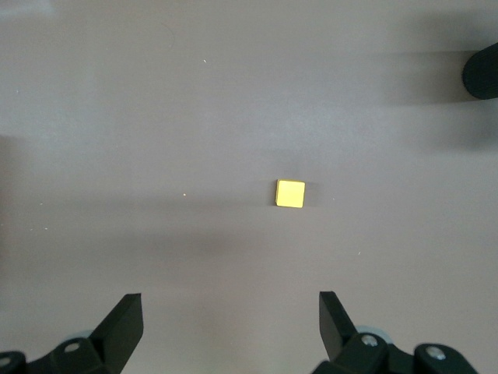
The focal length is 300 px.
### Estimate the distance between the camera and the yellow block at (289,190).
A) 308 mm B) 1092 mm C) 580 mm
C) 580 mm

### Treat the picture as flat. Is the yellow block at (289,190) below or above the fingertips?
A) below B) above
B) above

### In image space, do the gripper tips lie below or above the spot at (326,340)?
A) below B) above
B) above

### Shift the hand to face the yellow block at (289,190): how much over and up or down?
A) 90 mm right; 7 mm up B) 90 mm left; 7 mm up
A) 90 mm right; 7 mm up

